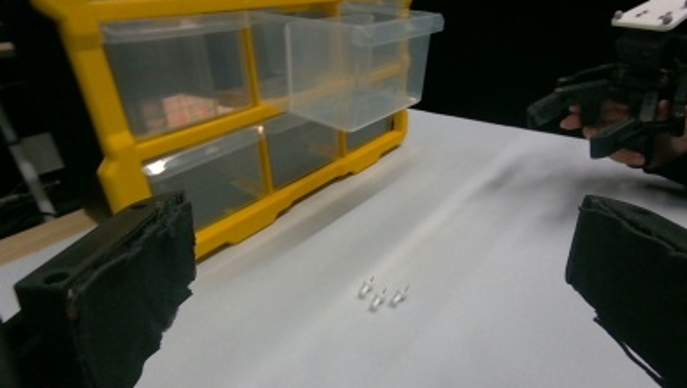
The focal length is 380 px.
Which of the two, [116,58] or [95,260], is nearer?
[95,260]

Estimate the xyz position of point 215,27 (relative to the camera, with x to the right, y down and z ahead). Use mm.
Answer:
(-98, -128, 291)

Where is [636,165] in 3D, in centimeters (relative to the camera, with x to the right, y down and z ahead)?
(32.3, -3.1, 41.6)

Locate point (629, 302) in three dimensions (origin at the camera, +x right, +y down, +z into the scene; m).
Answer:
(0.057, 0.022, 0.076)

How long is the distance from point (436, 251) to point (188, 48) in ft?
0.89

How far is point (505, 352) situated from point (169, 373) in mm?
224

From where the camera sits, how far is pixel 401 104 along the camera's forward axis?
1.143 feet

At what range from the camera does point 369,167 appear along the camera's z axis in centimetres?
51.2

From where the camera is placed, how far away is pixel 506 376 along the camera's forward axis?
241mm

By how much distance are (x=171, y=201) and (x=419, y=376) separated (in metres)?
0.21

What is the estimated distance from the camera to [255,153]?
0.37m

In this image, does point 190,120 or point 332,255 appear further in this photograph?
point 332,255

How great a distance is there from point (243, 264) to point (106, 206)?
0.13 meters

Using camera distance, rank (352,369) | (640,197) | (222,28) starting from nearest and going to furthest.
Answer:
(352,369) → (222,28) → (640,197)

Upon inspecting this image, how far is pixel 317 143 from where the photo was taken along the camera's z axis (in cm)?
44.0

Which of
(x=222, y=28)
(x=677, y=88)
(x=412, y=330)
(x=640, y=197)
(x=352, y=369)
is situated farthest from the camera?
(x=640, y=197)

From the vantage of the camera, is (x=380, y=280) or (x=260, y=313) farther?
(x=380, y=280)

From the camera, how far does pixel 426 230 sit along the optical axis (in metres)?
0.38

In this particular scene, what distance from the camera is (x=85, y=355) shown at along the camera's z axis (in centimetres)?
5.7

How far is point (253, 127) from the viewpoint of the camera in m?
0.35

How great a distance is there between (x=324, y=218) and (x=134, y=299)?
1.112ft

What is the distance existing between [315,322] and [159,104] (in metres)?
0.20

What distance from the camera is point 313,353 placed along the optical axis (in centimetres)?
25.9
